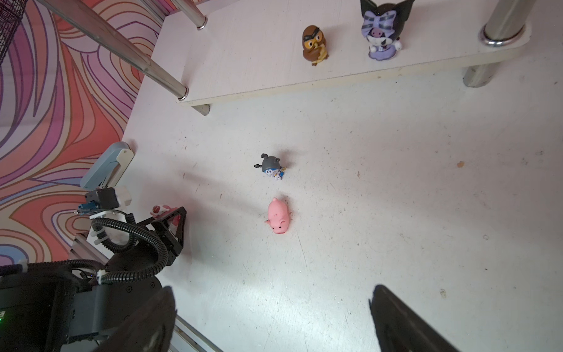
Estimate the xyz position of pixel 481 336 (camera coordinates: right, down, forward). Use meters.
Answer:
(0.199, 0.149, 0.216)

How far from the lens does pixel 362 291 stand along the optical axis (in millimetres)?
267

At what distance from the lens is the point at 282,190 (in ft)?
1.145

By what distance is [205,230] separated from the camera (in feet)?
1.300

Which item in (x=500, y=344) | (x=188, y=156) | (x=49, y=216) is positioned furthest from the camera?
(x=49, y=216)

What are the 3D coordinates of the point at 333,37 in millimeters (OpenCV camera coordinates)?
(73, -183, 303)

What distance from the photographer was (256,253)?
1.116 ft

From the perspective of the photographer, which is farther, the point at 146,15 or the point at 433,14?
the point at 146,15

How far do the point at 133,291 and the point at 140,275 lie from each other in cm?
1.6

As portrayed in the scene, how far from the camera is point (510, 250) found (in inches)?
8.83

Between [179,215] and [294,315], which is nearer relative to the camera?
[294,315]

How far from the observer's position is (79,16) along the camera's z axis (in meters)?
0.272

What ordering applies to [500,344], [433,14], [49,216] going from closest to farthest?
[500,344], [433,14], [49,216]

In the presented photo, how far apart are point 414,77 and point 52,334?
0.505 meters

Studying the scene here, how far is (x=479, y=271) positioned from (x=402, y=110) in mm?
198

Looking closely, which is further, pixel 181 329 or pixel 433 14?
pixel 181 329

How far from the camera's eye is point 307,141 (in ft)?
1.159

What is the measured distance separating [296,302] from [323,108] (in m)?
0.284

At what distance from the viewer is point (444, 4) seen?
24.9cm

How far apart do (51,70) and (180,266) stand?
58.8 cm

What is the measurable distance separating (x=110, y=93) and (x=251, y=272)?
26.96 inches

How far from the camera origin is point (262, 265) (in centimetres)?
33.0

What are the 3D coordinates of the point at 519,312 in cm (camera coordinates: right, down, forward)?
(22.8, 12.2, 21.1)
